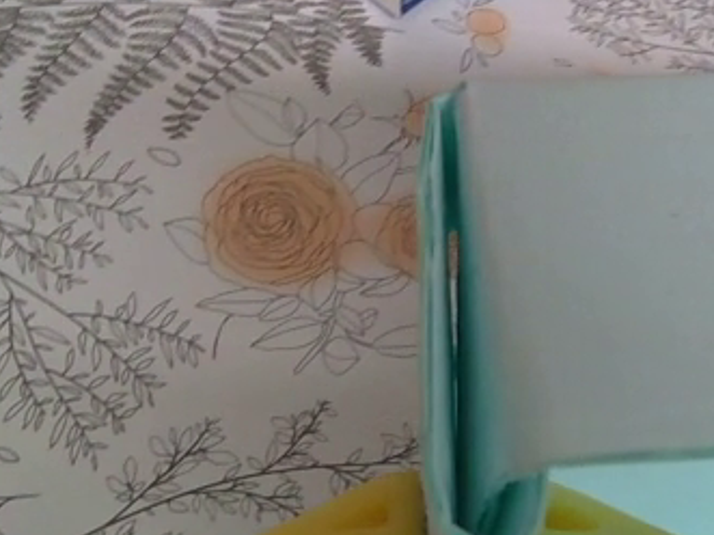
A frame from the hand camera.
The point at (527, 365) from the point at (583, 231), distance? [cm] I'd say 1.2 cm.
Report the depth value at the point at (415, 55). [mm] Depth: 259 mm.
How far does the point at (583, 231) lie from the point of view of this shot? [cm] Somewhere near 5.9 cm.
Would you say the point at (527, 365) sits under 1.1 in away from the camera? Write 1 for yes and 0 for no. 0
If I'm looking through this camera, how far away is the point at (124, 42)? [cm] About 25.0 cm.
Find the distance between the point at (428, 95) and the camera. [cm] Around 25.2 cm.
